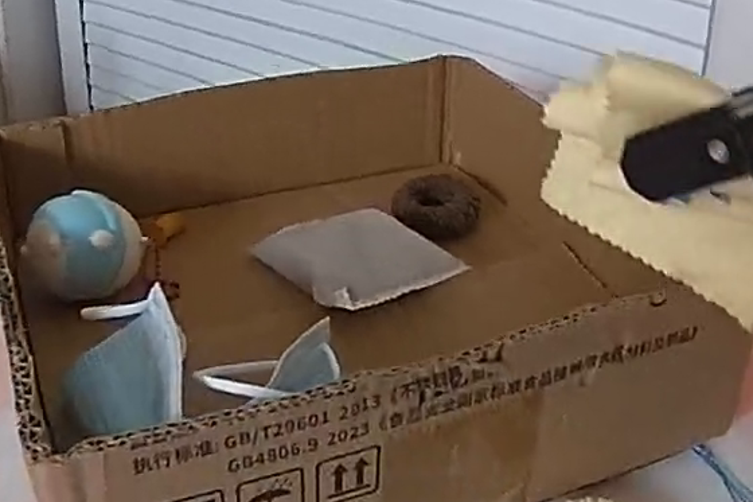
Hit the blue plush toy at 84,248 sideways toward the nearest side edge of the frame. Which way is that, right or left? left
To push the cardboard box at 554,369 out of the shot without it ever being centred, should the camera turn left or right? left
